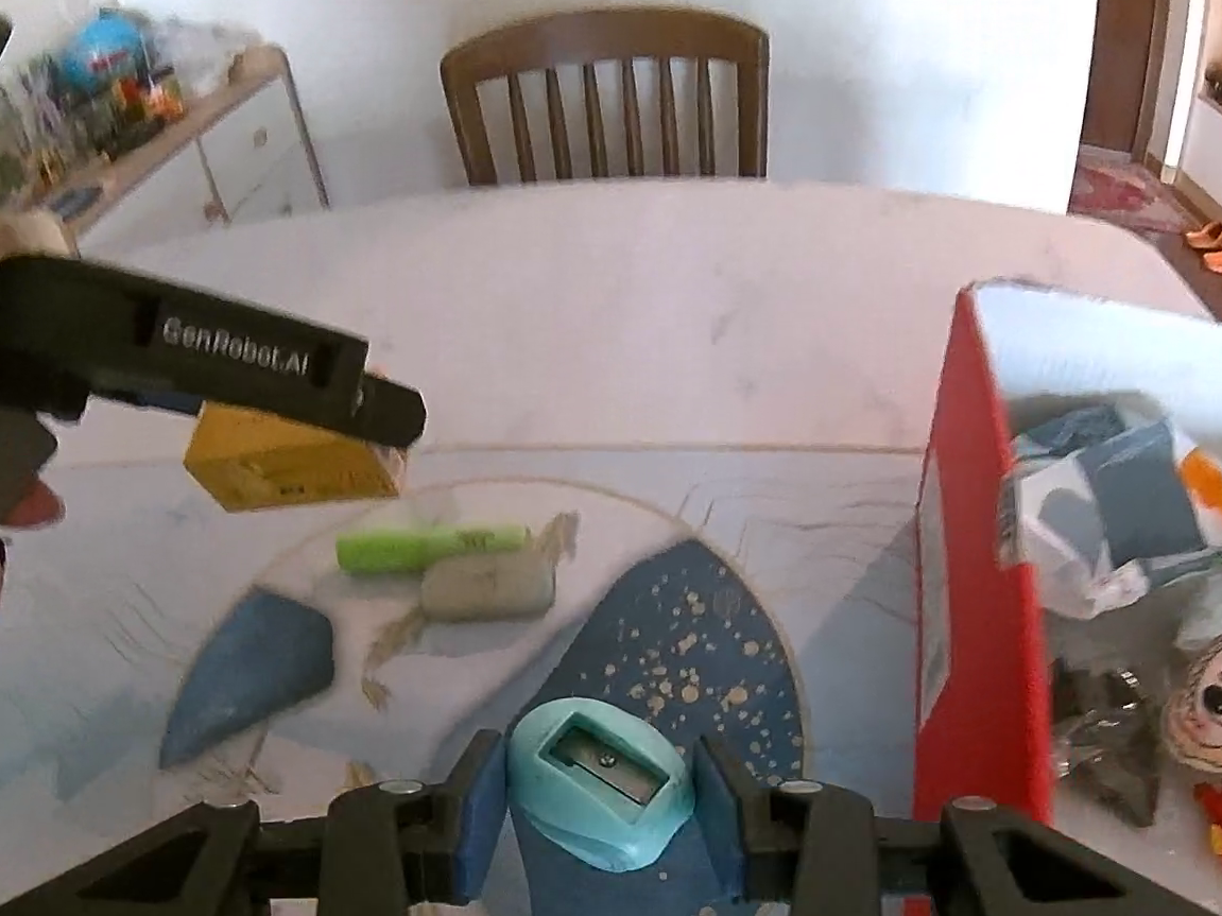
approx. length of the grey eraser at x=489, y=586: 5.2 cm
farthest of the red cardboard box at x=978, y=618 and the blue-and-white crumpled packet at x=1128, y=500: The blue-and-white crumpled packet
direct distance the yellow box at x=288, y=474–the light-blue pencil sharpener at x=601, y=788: 15.8 cm
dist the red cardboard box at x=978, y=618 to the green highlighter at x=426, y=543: 20.7 cm
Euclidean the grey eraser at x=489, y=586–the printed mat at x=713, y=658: 8.6 cm
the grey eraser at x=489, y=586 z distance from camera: 29.1 cm
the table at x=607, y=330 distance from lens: 41.5 cm
